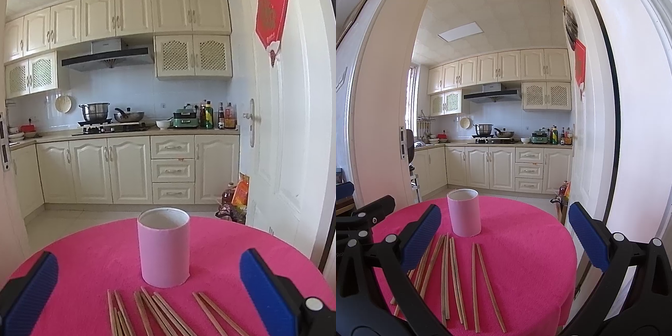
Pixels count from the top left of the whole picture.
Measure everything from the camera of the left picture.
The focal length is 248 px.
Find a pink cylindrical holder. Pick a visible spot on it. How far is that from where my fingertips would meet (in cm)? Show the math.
Where the fingertips would meet: pixel (147, 253), depth ≈ 13.1 cm
Pink cylindrical holder: pixel (164, 248), depth ≈ 34.2 cm
Ahead = object depth − fingertip depth = 34.2 − 13.1 = 21.1 cm
Right of the fingertips ≈ 2.4 cm
Down from the fingertips ≈ 4.9 cm
Distance = √(ahead² + right² + down²) = √(21.1² + 2.4² + 4.9²) = 21.8 cm
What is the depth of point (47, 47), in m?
2.15
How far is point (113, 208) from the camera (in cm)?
242.1
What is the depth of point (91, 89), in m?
2.55
